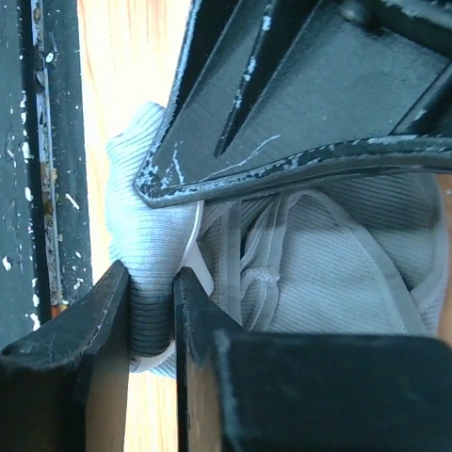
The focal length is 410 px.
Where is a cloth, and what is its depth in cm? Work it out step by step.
Pixel: (326, 254)
Endpoints: (110, 247), (440, 196)
Span in pixels = √((440 - 110)² + (247 - 196)²) = 334 px
Physical span ≈ 11.5 cm
Depth = focal length · physical span / span in pixels = 410 · 11.5 / 334 = 14.1 cm
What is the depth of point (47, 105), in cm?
22.9
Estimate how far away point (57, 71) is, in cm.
23.2
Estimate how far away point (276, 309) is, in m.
0.16
